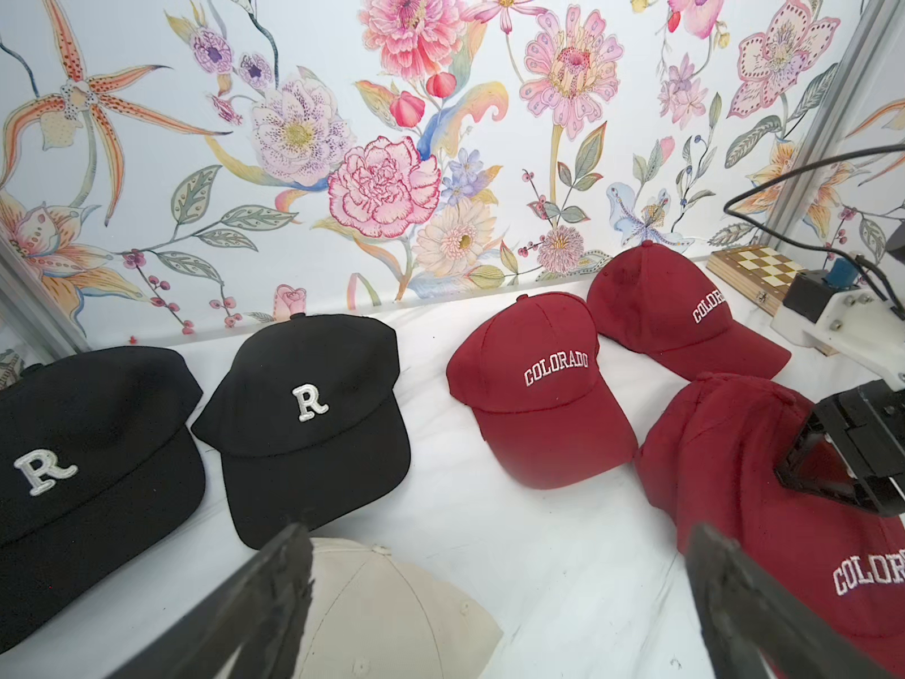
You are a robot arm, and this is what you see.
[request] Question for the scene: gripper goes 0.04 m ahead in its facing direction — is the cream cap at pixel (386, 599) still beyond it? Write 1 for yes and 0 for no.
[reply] 1
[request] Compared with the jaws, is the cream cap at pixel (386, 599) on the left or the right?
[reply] Left
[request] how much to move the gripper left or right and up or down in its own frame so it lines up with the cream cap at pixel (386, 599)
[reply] 0.068 m to the left; 0.146 m down
